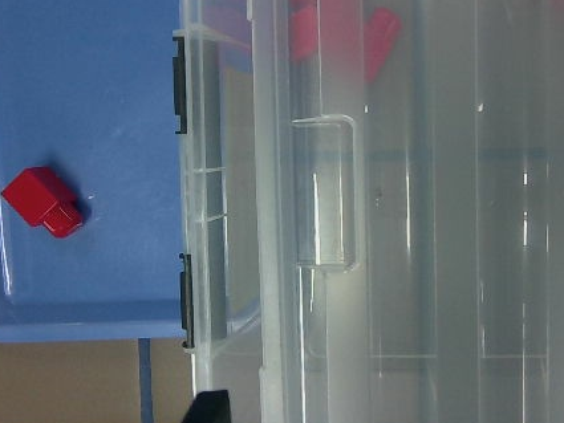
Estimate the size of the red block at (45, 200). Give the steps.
Real size ≈ 6.0 cm
Opposite edges: (19, 174), (75, 231)
Size in the image = √((75 - 19)² + (231 - 174)²) = 80 px
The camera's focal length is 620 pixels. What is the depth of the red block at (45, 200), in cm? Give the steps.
Depth = focal length · real size / size in the image = 620 · 6.0 / 80 = 46.5 cm
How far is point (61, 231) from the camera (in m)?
0.488
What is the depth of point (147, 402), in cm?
52.0
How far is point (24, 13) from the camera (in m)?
0.496
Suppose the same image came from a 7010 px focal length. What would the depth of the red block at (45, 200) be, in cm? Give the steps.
Depth = focal length · real size / size in the image = 7010 · 6.0 / 80 = 525.8 cm
